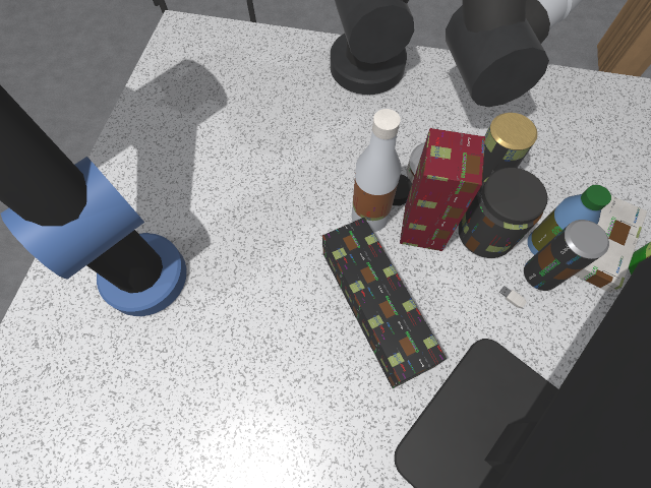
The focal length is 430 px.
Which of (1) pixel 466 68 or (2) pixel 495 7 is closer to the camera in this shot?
(2) pixel 495 7

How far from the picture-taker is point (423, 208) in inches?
22.30

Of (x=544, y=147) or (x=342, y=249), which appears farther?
(x=544, y=147)

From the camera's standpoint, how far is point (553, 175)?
28.49 inches

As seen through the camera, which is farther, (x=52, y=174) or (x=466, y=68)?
(x=466, y=68)

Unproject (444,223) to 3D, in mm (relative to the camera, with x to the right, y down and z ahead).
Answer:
(161, -28, 589)

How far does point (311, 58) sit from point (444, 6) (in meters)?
1.697

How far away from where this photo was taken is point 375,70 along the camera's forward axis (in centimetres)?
77.7

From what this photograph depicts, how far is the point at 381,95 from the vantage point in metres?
0.799

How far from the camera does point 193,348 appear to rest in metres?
0.613

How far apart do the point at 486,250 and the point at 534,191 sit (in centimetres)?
11.1

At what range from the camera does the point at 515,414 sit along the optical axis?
1.848 ft

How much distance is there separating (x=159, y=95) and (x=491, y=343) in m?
0.712

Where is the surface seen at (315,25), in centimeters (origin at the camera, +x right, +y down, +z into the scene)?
(-4.8, -107.6, 213.3)

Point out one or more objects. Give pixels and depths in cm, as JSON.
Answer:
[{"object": "box", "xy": [442, 187], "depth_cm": 51.4}, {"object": "can", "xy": [508, 142], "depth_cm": 60.3}, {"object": "plug", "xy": [513, 297], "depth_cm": 62.8}]

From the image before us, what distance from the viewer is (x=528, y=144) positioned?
603 mm

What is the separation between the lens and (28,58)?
81.35 inches

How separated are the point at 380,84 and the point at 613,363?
0.575 meters
